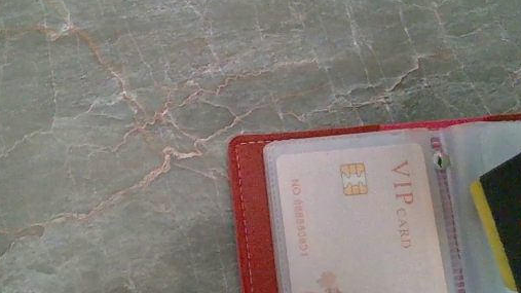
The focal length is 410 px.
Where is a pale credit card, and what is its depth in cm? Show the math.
Pixel: (360, 266)
Edge pixels: (280, 281), (442, 263)
Span in the image = sqrt((442 - 280)**2 + (281 - 263)**2) = 163 px
Physical span ~ 5.7 cm
Depth = focal length * physical span / span in the image = 410 * 5.7 / 163 = 14.3 cm
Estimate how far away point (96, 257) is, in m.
0.15
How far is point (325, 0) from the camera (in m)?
0.16
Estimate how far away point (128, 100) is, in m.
0.16
